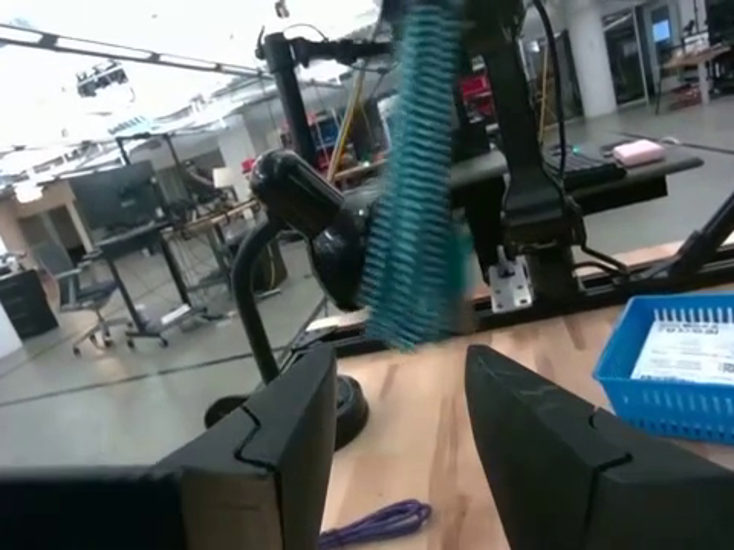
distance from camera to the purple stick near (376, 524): 37 centimeters
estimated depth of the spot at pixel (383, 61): 116 centimeters
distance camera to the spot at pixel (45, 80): 451 centimeters
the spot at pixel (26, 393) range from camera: 378 centimeters
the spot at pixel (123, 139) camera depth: 471 centimeters
